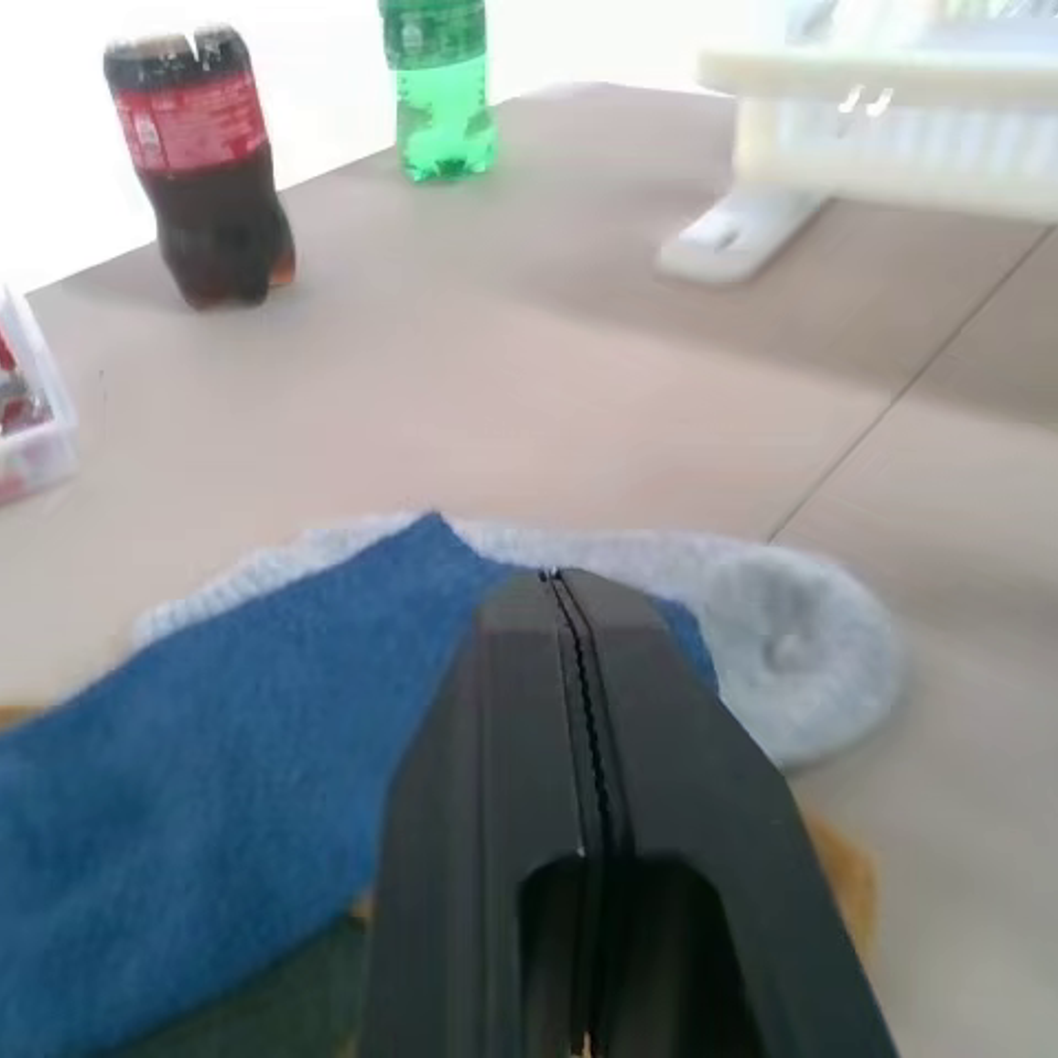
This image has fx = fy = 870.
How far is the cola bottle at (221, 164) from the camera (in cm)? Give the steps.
True size ≈ 5.9 cm
Edges: (142, 184), (270, 153)
Size in the image = sqrt((270 - 142)^2 + (184 - 153)^2) = 132 px
Depth = focal length * true size / size in the image = 870 * 5.9 / 132 = 38.9 cm
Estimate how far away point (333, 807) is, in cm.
16.4
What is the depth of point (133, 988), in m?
0.15
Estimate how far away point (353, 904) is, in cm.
15.8
